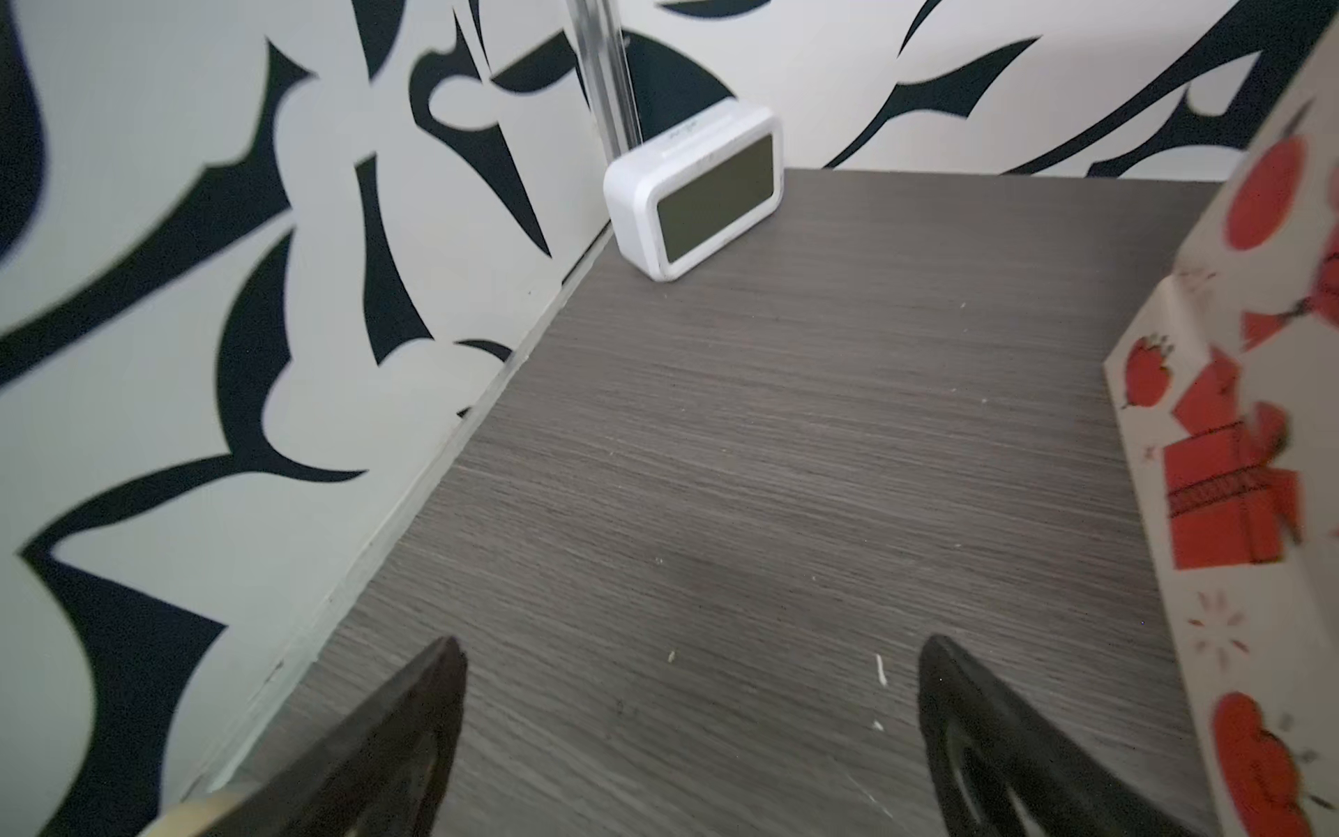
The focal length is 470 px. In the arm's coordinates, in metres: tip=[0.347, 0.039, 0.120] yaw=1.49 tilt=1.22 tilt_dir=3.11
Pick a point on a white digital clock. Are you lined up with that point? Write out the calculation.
White digital clock: at (699, 192)
Where the gripper would land, going straight down: (722, 760)
Offset right in the picture ≈ 0.008 m, after correcting for the viewing angle (in raw pixels, the point is left of the landing spot)
Offset up in the picture ≈ 0.293 m
Picture right, in the arm's axes = (cos(yaw), sin(yaw)) = (cos(1.49), sin(1.49)) = (0.081, 0.997)
Picture up, in the arm's axes = (-sin(yaw), cos(yaw)) = (-0.997, 0.081)
Move = offset right · picture right + offset up · picture up = 0.008 · (0.081, 0.997) + 0.293 · (-0.997, 0.081) = (-0.291, 0.032) m
New position = tip + move = (0.347, 0.039) + (-0.291, 0.032) = (0.056, 0.071) m
Length of the move = √((-0.291)² + 0.032²) = 0.293 m
Lined up (within 0.02 m)? 0.293 ≥ 0.02, so no
